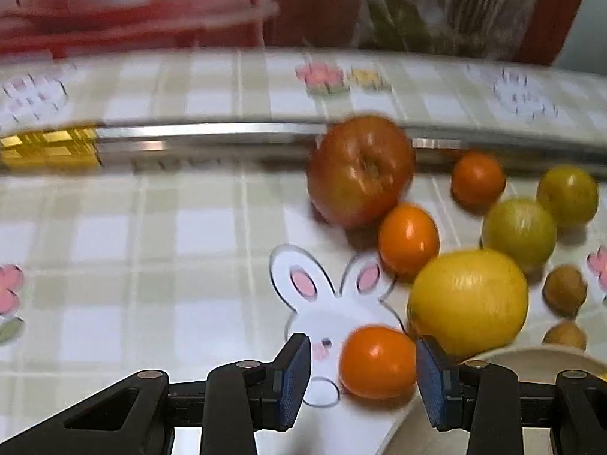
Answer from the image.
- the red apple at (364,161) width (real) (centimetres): 5.2
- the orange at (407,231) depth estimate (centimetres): 24.1
